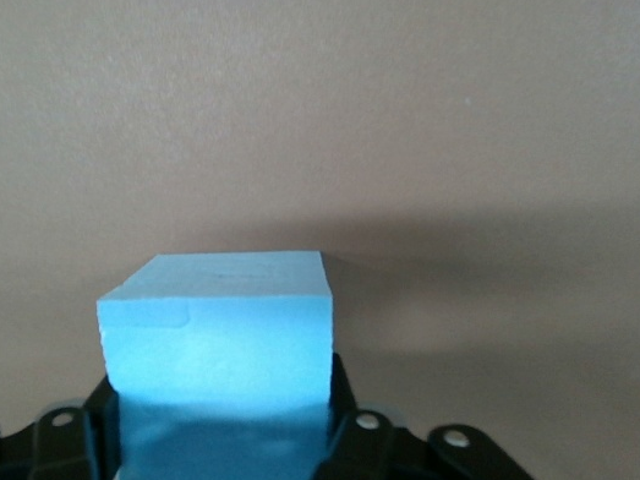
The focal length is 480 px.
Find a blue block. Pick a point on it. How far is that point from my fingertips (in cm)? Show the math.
Where the fingertips would meet: at (233, 375), depth: about 16.4 cm
Blue block: at (217, 341), depth: about 12.3 cm
Forward = object depth - fingertip depth = 12.3 - 16.4 = -4.1 cm
Right of the fingertips: about -0.2 cm
Down from the fingertips: about -2.4 cm
Straight-line distance = sqrt(forward^2 + right^2 + down^2) = sqrt((-4.1)^2 + (-0.2)^2 + (-2.4)^2) = 4.8 cm
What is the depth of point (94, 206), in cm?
18.3
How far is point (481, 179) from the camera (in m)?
0.171
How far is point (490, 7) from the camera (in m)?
0.165
